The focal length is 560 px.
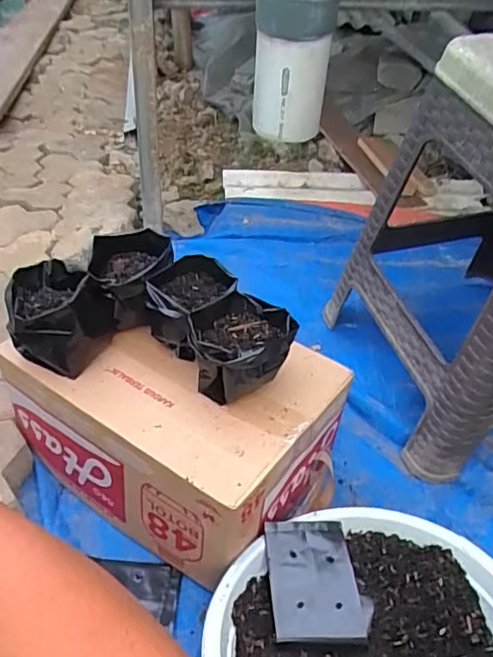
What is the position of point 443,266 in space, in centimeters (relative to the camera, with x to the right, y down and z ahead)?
(39.6, -12.5, 112.9)

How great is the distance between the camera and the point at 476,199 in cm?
139.8

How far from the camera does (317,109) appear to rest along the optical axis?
89.5cm

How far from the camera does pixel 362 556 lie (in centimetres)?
62.2

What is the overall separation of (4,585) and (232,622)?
1.298 feet

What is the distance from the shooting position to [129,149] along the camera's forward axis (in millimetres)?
1563

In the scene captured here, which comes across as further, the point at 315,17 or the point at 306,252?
the point at 306,252

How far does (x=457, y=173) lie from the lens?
59.24 inches

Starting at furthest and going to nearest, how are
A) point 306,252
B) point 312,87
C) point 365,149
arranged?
point 365,149 → point 306,252 → point 312,87

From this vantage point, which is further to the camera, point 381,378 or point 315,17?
point 381,378

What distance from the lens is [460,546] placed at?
599 millimetres

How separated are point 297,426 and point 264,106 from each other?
0.527m

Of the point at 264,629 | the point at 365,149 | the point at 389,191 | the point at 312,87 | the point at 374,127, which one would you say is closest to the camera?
the point at 264,629

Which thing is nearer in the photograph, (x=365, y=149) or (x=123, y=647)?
(x=123, y=647)

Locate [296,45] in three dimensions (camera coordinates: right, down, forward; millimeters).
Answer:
(70, -403, 802)

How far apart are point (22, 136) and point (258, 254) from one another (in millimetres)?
1008

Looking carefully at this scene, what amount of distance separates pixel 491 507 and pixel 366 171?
949 millimetres

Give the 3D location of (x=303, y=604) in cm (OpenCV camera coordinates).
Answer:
(5.9, 28.6, 57.3)

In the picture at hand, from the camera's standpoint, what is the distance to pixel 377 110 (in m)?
1.537

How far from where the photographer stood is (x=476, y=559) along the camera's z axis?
588 millimetres

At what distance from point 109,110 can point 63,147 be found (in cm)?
37.0

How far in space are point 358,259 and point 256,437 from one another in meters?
0.369

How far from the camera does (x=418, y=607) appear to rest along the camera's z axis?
1.923 ft
